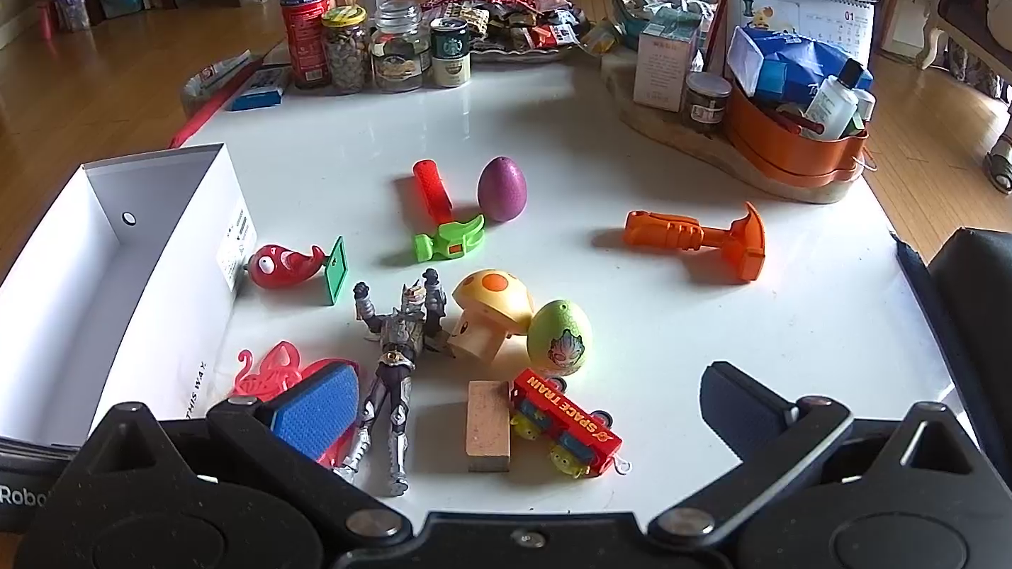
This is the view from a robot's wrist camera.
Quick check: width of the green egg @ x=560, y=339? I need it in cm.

4.7

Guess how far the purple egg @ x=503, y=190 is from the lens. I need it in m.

0.496

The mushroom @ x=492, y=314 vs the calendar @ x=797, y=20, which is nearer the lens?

mushroom

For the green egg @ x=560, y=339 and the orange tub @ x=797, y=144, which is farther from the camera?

orange tub

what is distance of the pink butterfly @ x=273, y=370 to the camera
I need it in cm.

37.7

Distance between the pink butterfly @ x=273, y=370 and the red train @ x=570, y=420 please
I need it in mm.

236

